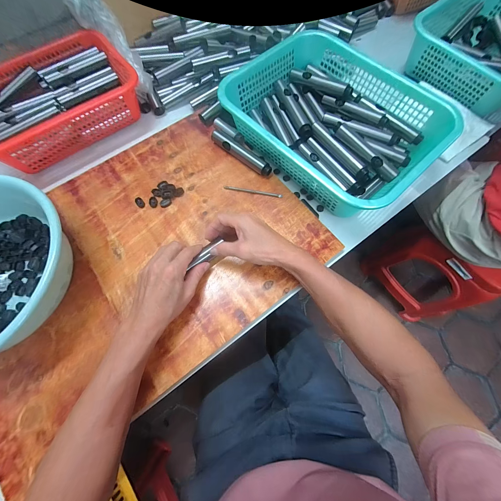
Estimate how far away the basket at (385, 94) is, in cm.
45.2
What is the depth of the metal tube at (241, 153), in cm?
47.4
